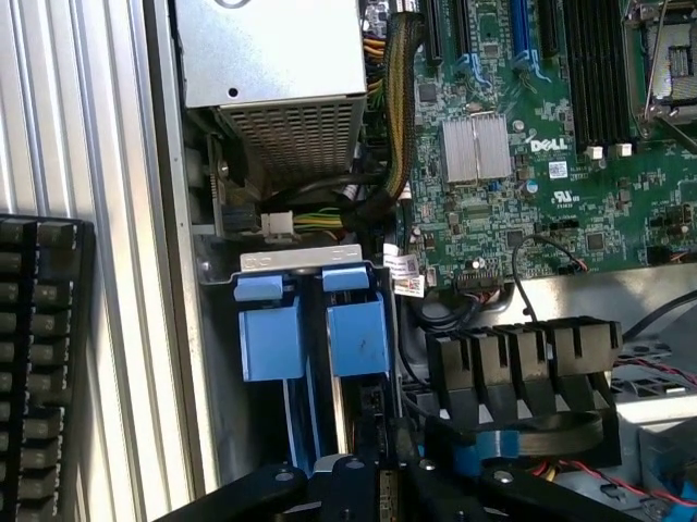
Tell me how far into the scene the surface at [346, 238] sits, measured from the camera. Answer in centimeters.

~25.3 centimeters

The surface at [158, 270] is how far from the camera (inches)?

~12.2 inches

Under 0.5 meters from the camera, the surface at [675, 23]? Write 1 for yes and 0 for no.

1

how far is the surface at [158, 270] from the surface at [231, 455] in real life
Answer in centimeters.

~18.8 centimeters

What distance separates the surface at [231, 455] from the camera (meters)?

~0.163 meters

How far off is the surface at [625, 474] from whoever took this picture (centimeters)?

~21.9 centimeters

